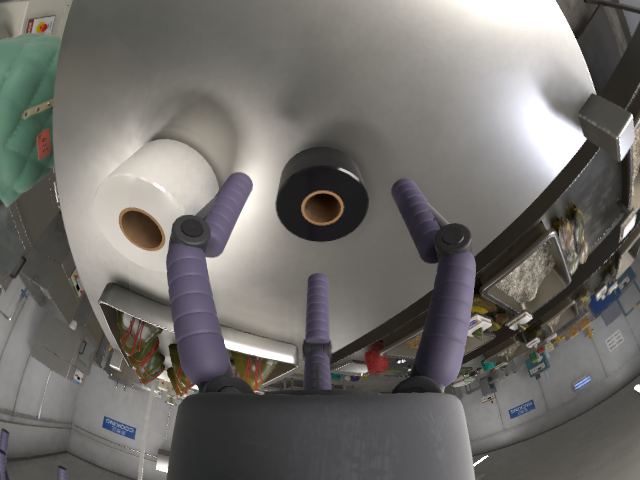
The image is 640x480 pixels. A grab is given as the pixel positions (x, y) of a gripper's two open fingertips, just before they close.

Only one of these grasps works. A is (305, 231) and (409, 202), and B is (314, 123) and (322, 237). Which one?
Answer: B

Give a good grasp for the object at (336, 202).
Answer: [[263, 193], [378, 184]]

